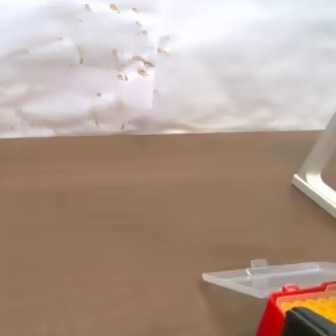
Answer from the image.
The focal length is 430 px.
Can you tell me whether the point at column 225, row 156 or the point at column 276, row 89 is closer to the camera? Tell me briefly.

The point at column 225, row 156 is closer to the camera.

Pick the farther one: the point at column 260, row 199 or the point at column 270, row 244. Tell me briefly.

It's the point at column 260, row 199.

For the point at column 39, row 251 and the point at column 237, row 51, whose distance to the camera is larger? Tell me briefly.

The point at column 237, row 51 lies farther out.

